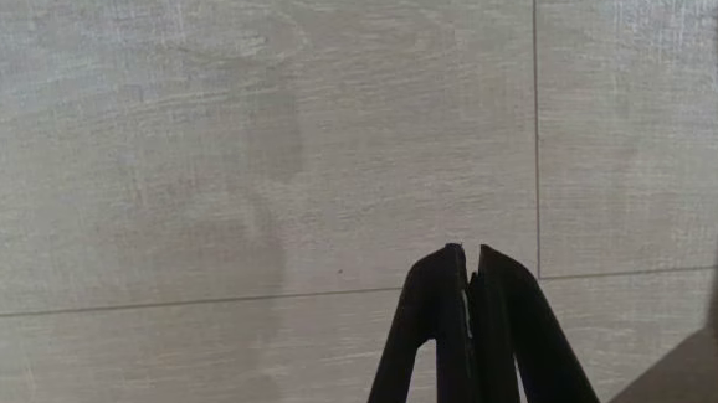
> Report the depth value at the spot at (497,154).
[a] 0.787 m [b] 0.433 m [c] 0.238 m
[b] 0.433 m
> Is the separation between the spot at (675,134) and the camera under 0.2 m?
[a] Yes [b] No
[b] No
